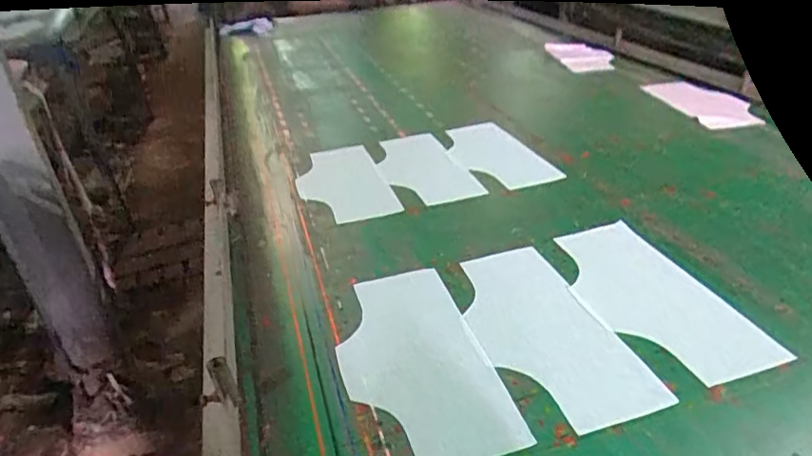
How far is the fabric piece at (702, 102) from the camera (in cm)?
142.0
